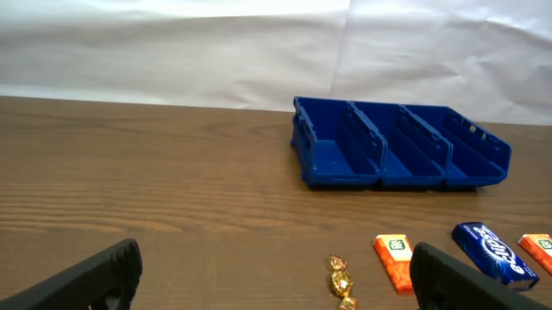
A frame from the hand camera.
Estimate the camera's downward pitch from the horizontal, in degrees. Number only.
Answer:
32
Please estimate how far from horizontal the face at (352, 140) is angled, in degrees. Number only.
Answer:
86
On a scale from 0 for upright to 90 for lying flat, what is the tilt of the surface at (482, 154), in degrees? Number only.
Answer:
2
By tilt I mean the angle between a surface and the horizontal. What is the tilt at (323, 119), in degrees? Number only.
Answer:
89
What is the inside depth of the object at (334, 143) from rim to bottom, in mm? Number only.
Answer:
80
